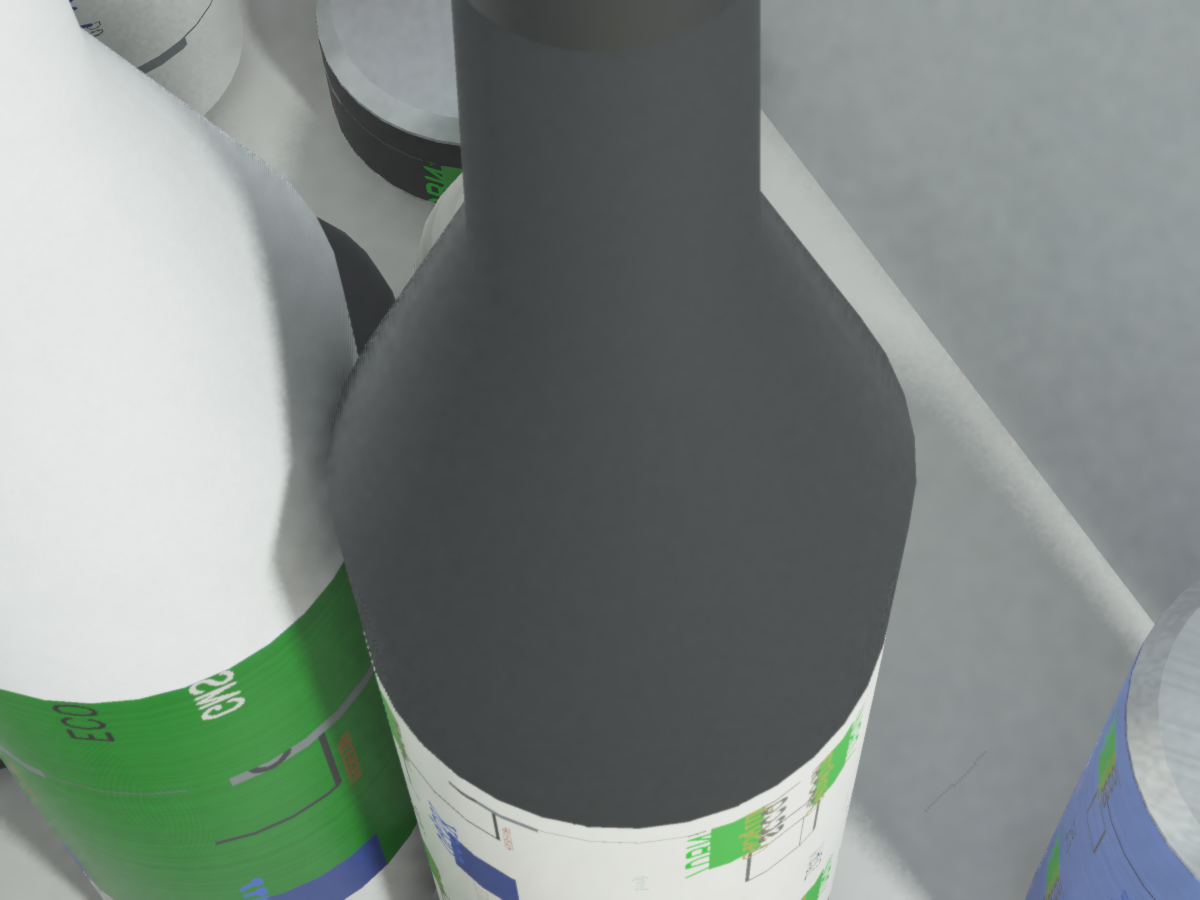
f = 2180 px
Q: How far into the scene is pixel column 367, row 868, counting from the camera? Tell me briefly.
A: Estimated at 400 mm.
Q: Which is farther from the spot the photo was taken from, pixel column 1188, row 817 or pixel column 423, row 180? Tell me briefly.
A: Pixel column 423, row 180, it's more distant.
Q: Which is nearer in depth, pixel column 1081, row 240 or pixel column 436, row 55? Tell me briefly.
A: That would be pixel column 1081, row 240.
